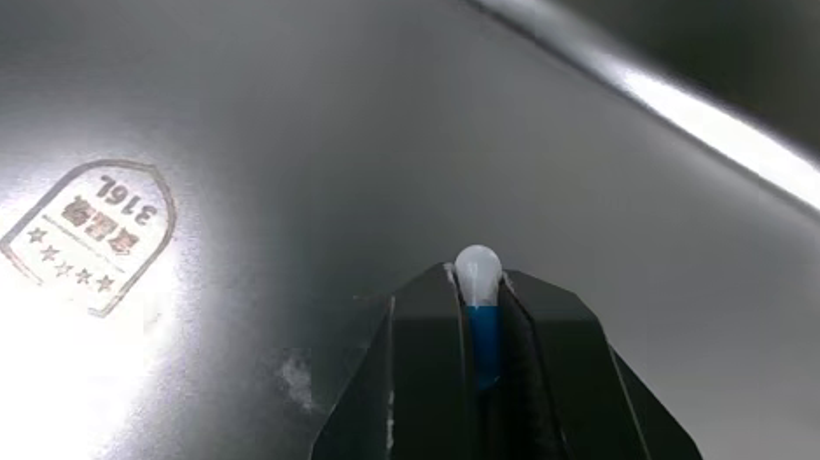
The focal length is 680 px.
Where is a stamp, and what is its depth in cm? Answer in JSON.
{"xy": [86, 243], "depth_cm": 10.3}
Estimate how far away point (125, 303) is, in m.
0.100
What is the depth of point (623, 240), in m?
0.117
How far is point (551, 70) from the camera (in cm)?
12.6
